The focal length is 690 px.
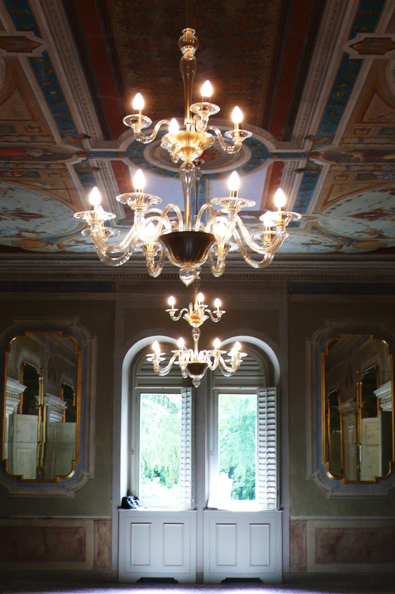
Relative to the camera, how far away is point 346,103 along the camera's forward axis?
416 cm

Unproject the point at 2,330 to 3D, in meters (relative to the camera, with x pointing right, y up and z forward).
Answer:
(-2.29, -0.39, 8.16)

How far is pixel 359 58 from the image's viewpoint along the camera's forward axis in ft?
12.0

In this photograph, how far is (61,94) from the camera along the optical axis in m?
4.06

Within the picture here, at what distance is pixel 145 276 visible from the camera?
27.1 ft

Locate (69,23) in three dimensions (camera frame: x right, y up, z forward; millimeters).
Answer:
(-617, 1324, 3350)

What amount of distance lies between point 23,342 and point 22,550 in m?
2.36

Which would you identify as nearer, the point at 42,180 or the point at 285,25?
the point at 285,25

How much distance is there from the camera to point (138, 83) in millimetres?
3955

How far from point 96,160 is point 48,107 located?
0.94 metres

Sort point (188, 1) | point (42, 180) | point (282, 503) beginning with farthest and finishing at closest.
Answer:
point (282, 503) > point (42, 180) > point (188, 1)

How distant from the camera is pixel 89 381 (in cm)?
811

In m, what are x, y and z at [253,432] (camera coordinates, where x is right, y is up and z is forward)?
(0.70, -1.68, 8.60)

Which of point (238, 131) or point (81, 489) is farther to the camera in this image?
point (81, 489)

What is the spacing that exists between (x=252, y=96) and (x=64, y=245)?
391 centimetres

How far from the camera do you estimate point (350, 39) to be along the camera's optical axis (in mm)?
3465

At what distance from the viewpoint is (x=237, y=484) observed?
846cm

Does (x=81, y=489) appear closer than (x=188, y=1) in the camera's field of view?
No

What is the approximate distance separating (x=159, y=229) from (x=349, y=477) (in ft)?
18.5

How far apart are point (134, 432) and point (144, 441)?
185 millimetres

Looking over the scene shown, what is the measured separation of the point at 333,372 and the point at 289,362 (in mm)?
570

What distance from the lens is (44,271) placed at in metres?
8.22

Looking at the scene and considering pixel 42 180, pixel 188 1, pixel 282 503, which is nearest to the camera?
pixel 188 1
